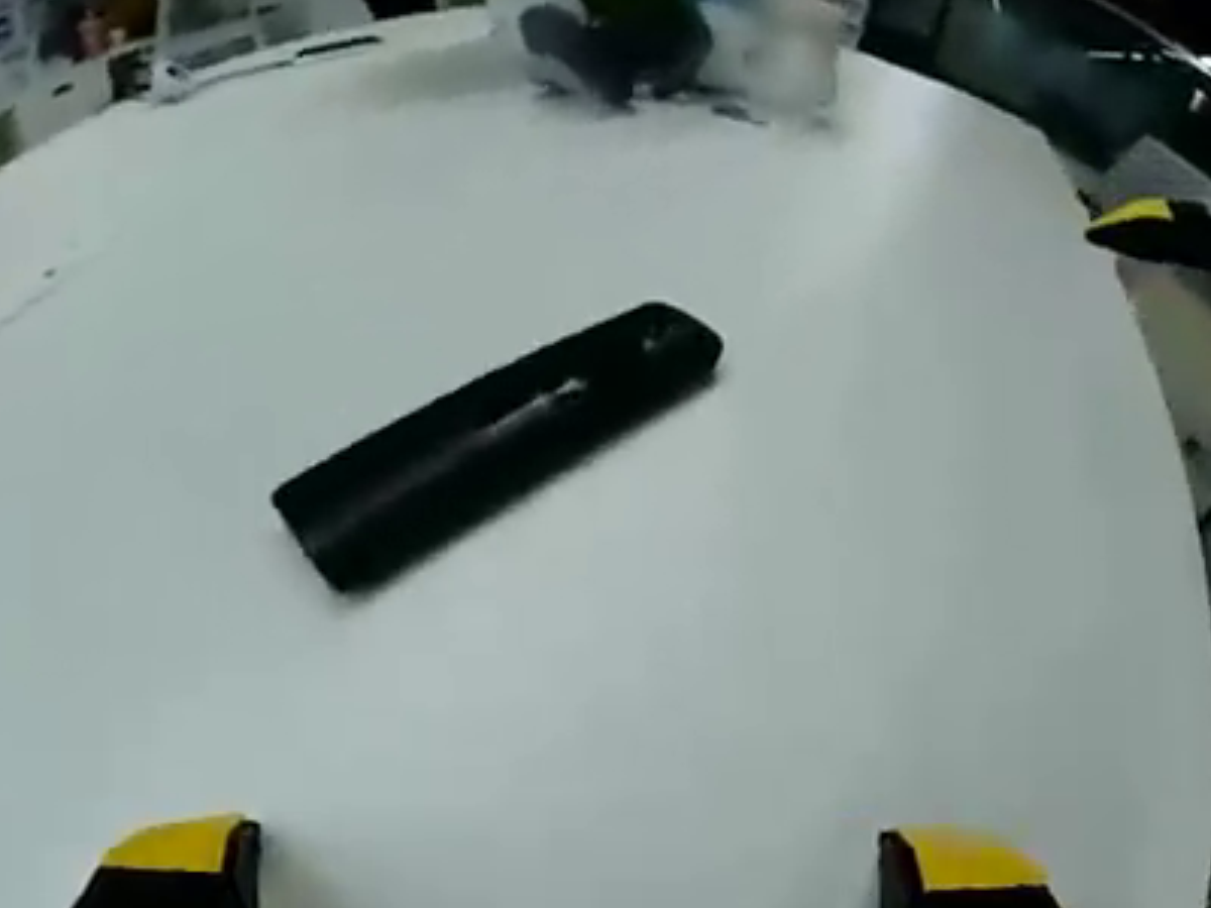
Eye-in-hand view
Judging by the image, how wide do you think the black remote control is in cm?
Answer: 3.8
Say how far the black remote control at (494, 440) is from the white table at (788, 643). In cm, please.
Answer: 9.7
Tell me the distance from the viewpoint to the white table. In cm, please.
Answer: 15.9
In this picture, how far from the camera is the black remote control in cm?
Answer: 17.9
